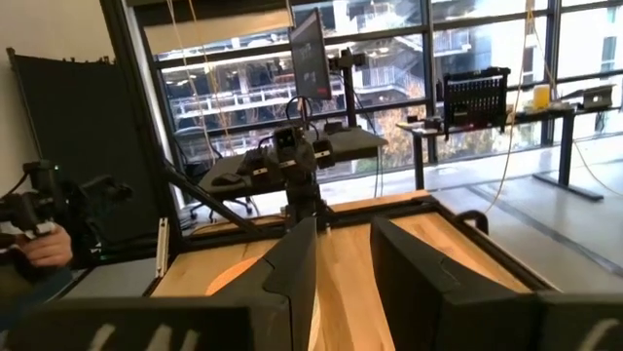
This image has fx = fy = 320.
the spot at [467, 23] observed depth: 423 centimetres
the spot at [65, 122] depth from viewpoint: 290 centimetres
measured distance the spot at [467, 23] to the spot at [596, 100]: 215 centimetres
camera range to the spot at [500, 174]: 385 centimetres
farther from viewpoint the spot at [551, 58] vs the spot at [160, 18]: the spot at [551, 58]
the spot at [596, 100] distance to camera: 265 centimetres
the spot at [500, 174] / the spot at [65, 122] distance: 472 centimetres
